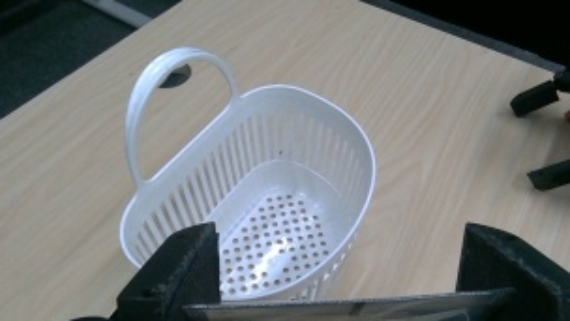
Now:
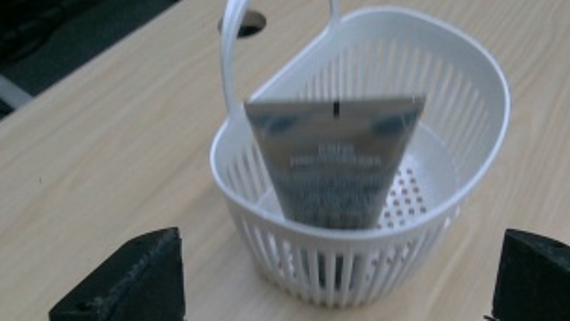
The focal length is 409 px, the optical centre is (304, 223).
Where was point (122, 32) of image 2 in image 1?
[59, 51]
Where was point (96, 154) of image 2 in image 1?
[23, 205]
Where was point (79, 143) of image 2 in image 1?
[5, 194]
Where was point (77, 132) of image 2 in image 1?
[3, 182]
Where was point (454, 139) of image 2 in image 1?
[347, 193]
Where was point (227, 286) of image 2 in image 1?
out of view
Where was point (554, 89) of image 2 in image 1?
[442, 138]
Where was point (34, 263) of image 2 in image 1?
out of view
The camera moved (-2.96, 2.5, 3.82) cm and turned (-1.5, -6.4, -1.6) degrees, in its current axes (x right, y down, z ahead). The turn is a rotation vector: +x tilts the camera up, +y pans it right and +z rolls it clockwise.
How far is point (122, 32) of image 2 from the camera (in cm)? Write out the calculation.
In image 1: (59, 51)
Lens distortion: small
With the camera's turn undone = (59, 51) rotated by (1.5, 6.4, 1.6) degrees = (120, 43)
Shift in y = 43 − 32 = 11 px
Pixels from centre = 43 − 223 = -180 px
Depth = (focal length × move down − pixels from centre × move ahead) / shift = (409 × 2.5 − (-180) × 3.82) / 11 = (1022.5 − (-687.6)) / 11 = 1710.1 / 11 = 155.5 cm
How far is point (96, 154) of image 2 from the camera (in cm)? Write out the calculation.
In image 1: (23, 205)
Lens distortion: small
With the camera's turn undone = (23, 205) rotated by (1.5, 6.4, 1.6) degrees = (86, 189)
Shift in y = 189 − 154 = 35 px
Pixels from centre = 189 − 223 = -34 px
Depth = (focal length × move down − pixels from centre × move ahead) / shift = (409 × 2.5 − (-34) × 3.82) / 35 = (1022.5 − (-129.88)) / 35 = 1152.38 / 35 = 32.9 cm
